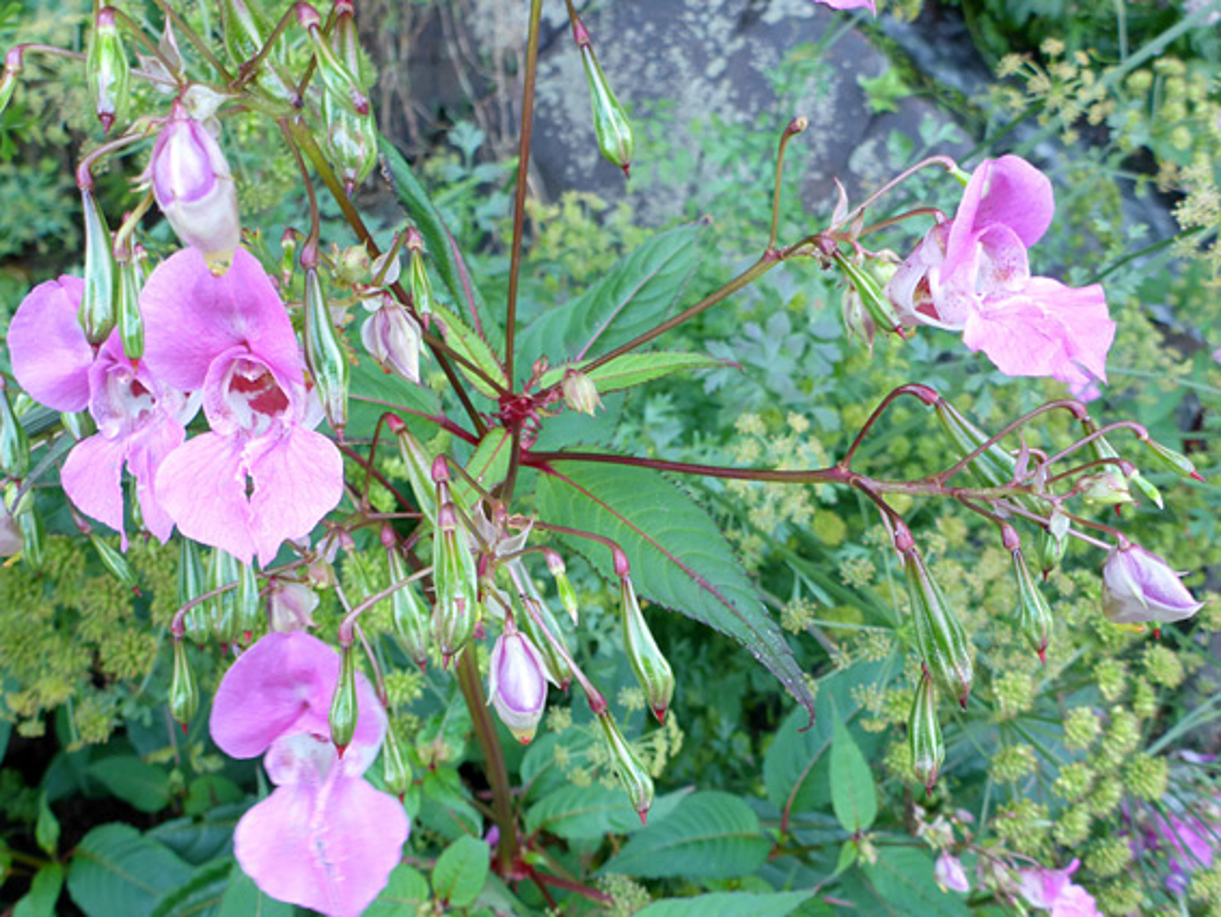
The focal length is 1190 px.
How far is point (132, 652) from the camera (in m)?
0.255
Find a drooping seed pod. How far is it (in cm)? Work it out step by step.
Position in the image: (646, 654)
Edges: (622, 579), (665, 719)
Span in pixels = sqrt((665 - 622)^2 + (719 - 579)^2) = 146 px
Physical span ≈ 2.0 cm
Depth = focal length * physical span / span in pixels = 1190 * 2.0 / 146 = 16.3 cm
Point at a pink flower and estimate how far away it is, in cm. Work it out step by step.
Position in the image: (238, 408)
Edges: (193, 249), (275, 555)
Span in pixels = sqrt((275 - 193)^2 + (555 - 249)^2) = 317 px
Physical span ≈ 4.0 cm
Depth = focal length * physical span / span in pixels = 1190 * 4.0 / 317 = 15.0 cm
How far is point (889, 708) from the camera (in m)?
0.254
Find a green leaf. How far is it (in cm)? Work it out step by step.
Position in the image: (667, 553)
Edges: (553, 462), (812, 697)
Span in pixels = sqrt((812 - 553)^2 + (697 - 462)^2) = 350 px
Physical span ≈ 5.7 cm
Depth = focal length * physical span / span in pixels = 1190 * 5.7 / 350 = 19.4 cm
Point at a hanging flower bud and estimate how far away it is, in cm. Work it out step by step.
Position in the image: (197, 188)
Edges: (175, 102), (223, 272)
Span in pixels = sqrt((223 - 175)^2 + (272 - 102)^2) = 177 px
Physical span ≈ 2.1 cm
Depth = focal length * physical span / span in pixels = 1190 * 2.1 / 177 = 14.1 cm
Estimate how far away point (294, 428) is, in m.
0.157
